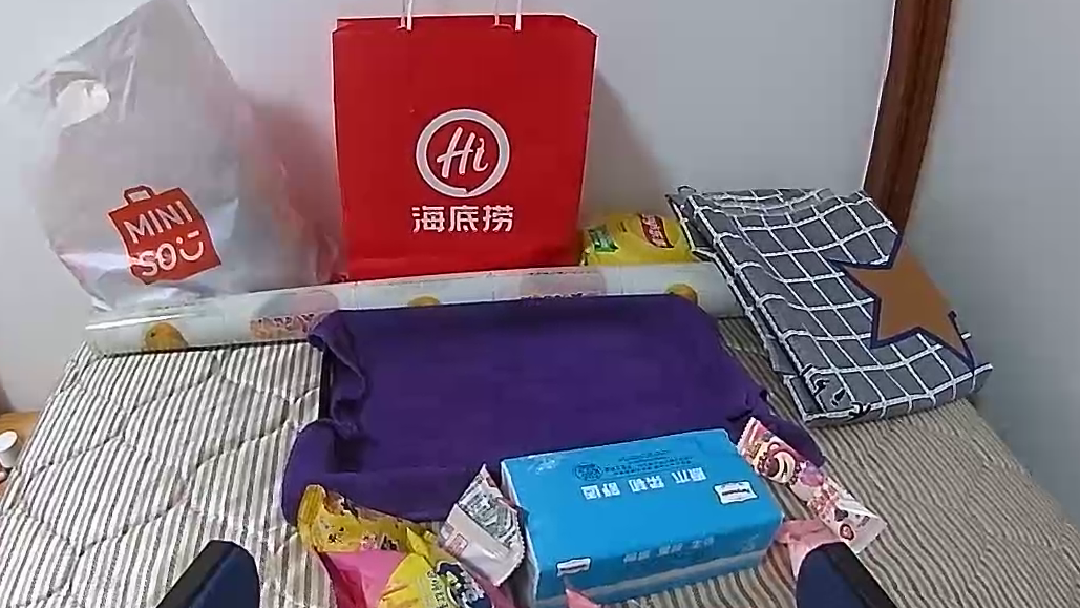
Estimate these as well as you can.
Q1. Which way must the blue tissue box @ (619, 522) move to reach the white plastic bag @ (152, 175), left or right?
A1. left

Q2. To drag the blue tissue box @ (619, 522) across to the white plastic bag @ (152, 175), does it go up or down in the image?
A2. up

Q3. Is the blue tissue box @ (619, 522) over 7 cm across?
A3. yes

